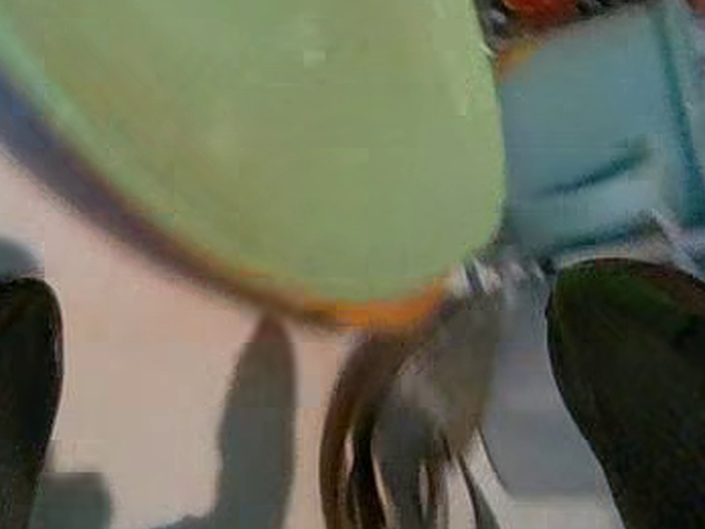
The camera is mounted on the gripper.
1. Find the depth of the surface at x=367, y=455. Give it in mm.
About 191 millimeters
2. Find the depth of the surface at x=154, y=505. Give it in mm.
About 130 millimeters
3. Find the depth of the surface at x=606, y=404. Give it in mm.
About 96 millimeters
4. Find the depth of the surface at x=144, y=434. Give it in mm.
About 130 millimeters
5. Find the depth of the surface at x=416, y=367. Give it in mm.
About 206 millimeters
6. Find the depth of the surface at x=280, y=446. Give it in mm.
About 164 millimeters
